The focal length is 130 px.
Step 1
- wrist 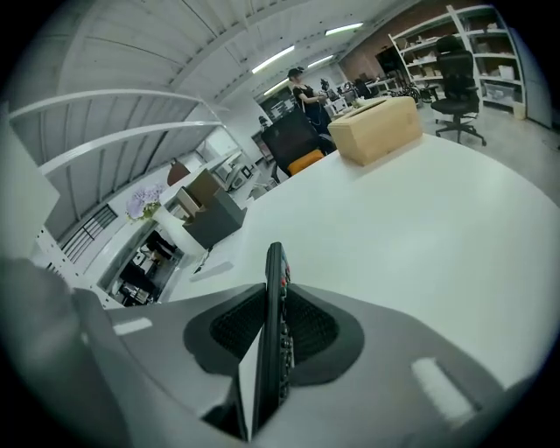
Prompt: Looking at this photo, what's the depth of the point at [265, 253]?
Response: 21.8 centimetres

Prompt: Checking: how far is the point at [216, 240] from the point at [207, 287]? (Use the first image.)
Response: 13.9 centimetres

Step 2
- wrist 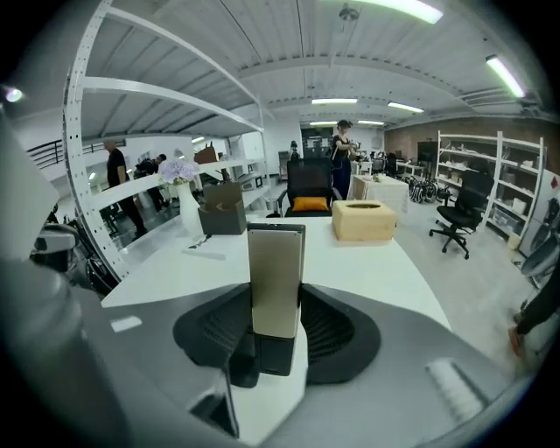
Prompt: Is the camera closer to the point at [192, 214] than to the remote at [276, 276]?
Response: no

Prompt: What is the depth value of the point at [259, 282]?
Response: 10.4 centimetres

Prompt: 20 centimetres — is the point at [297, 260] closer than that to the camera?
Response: yes

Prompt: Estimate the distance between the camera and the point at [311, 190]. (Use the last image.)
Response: 139.1 centimetres

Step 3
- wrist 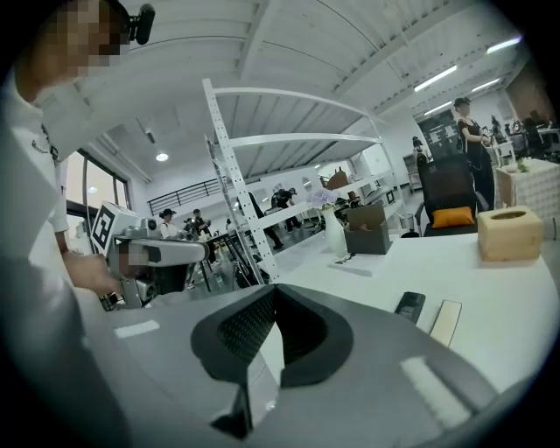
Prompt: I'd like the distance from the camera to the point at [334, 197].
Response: 52.0 centimetres

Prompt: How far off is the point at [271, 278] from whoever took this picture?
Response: 59.2 centimetres

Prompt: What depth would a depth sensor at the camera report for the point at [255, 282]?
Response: 125.3 centimetres

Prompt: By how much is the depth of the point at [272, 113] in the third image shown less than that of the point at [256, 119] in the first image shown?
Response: 305.2 centimetres

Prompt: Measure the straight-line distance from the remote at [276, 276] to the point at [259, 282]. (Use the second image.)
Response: 1.5 centimetres

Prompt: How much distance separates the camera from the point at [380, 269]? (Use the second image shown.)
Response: 24.2 centimetres

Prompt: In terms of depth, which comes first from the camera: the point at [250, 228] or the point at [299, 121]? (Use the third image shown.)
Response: the point at [250, 228]

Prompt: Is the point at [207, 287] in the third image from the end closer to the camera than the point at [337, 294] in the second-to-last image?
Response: no

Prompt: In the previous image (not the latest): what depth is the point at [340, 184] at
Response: 222.0 centimetres

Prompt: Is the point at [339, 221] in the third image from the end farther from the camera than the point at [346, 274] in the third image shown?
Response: no

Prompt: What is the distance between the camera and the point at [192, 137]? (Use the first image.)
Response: 116.8 centimetres

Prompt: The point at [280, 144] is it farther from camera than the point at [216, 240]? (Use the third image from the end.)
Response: yes

